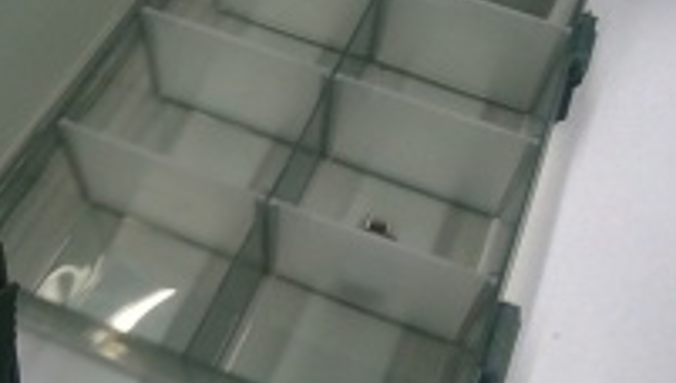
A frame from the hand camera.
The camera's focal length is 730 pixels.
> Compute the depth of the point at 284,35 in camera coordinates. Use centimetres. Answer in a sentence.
Looking through the camera, the point at 284,35 is about 28.4 centimetres away.
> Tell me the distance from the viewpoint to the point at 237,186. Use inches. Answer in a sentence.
Looking through the camera, the point at 237,186 is about 7.7 inches away.
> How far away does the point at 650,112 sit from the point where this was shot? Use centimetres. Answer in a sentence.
Relative to the camera, the point at 650,112 sits at a depth of 28.0 centimetres.
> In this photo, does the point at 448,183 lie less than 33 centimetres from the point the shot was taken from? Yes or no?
Yes.
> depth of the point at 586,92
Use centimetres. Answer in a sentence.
The camera is separated from the point at 586,92 by 28.2 centimetres.
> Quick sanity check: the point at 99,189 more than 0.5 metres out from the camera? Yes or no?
No.
